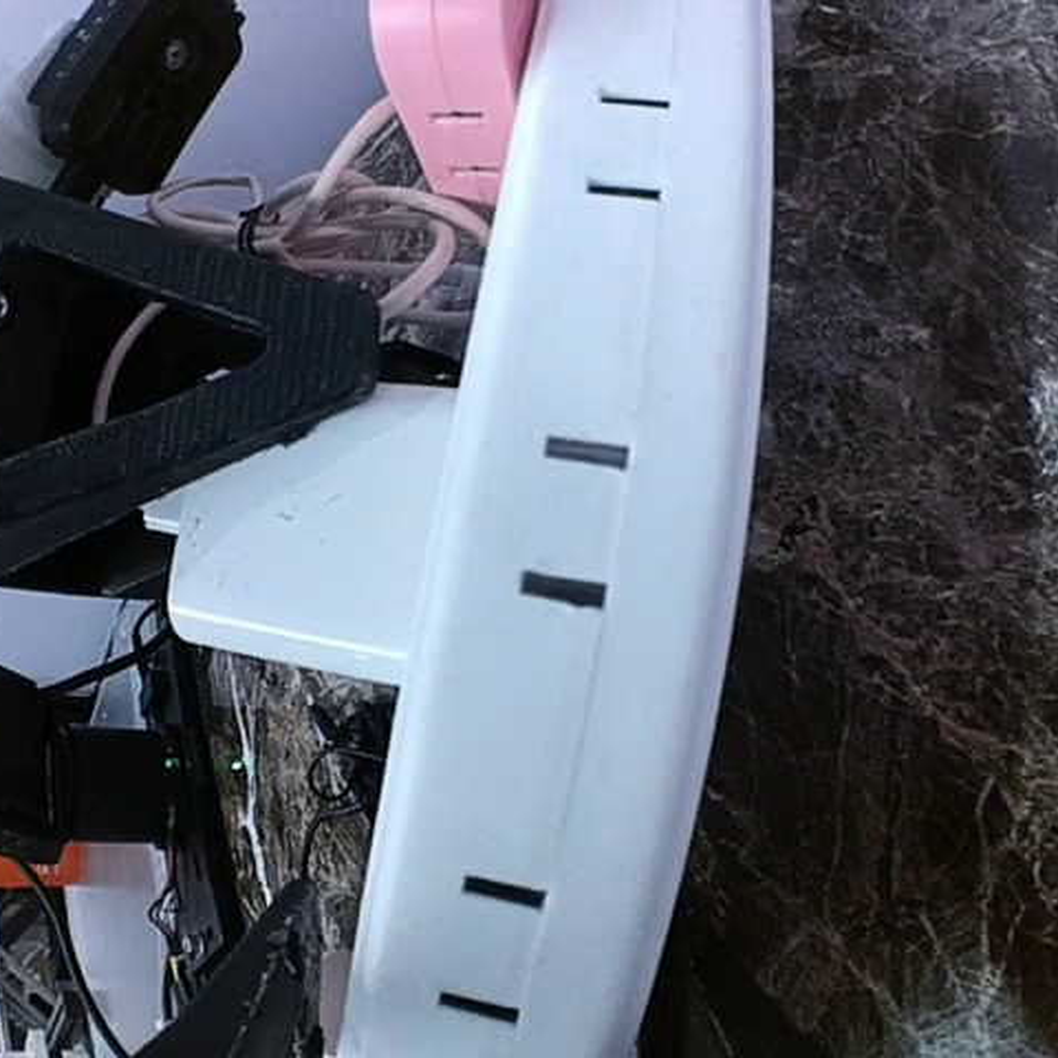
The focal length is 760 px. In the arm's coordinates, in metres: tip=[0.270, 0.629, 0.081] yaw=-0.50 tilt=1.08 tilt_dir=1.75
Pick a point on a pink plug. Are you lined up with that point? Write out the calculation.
Pink plug: pixel (455, 56)
Spot straight below the gripper: (726, 860)
Error right in the image ≈ 0.027 m (measured in the arm's xy plane; from this camera angle, the point appears left of the landing spot)
Error up in the image ≈ 0.113 m
Image right, in the arm's axes = (cos(yaw), sin(yaw)) = (cos(-0.50), sin(-0.50)) = (0.878, -0.479)
Image up, in the arm's axes = (-sin(yaw), cos(yaw)) = (0.479, 0.878)
Move = error right × image right + error up × image up = 0.027 × (0.878, -0.479) + 0.113 × (0.479, 0.878) = (0.078, 0.086) m
Goal = tip + move = (0.270, 0.629) + (0.078, 0.086) = (0.348, 0.715) m
Distance to move = √(0.078² + 0.086²) = 0.116 m
Lined up (within 0.02 m)? 0.116 ≥ 0.02, so no
